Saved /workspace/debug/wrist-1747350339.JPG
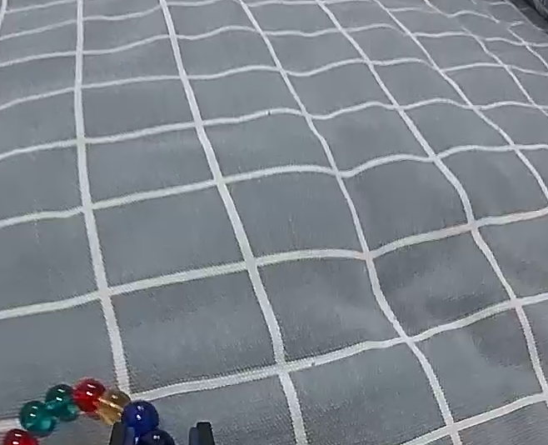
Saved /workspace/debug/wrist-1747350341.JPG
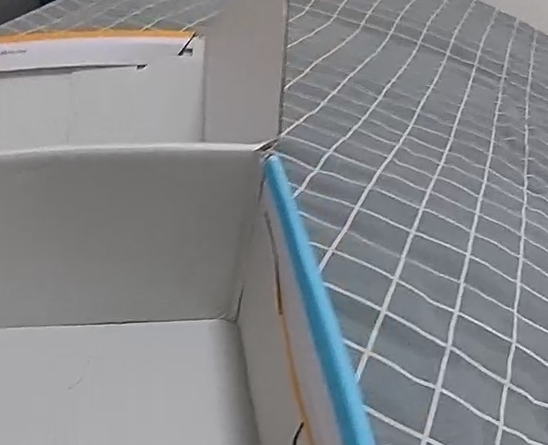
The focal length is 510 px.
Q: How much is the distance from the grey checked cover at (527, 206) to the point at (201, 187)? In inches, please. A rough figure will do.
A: 16 in
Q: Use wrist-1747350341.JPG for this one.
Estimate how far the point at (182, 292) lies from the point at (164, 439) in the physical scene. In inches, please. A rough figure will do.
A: 3 in
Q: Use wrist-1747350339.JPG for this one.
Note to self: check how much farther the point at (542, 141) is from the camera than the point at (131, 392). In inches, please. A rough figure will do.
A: 4 in
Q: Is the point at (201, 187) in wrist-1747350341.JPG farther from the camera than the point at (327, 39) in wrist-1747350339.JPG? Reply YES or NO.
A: NO
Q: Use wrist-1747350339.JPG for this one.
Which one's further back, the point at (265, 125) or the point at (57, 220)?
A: The point at (265, 125)
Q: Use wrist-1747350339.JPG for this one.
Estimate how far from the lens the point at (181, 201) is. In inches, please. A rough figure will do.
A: 7 in
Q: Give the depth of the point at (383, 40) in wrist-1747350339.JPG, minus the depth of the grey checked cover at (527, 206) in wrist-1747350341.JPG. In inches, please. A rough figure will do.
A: -9 in
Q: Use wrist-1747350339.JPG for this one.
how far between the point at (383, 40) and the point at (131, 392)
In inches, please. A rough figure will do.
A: 10 in
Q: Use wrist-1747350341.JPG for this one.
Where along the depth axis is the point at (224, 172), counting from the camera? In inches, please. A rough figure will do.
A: 9 in
